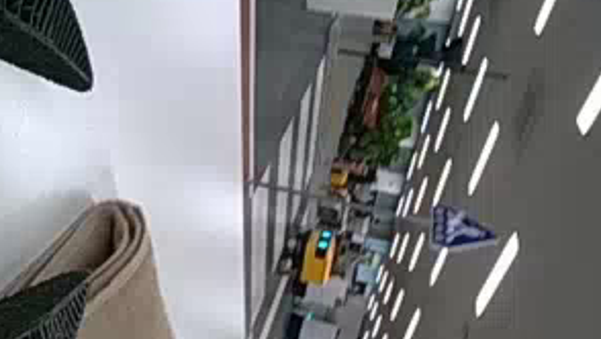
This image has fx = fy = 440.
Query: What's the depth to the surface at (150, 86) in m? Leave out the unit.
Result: 0.35
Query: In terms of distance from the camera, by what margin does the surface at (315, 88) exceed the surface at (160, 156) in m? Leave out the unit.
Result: 5.87
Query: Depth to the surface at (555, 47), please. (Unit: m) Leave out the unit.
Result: 5.11
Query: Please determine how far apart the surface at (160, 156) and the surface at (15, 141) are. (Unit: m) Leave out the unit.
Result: 0.17
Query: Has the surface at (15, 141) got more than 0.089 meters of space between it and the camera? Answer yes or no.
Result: Yes
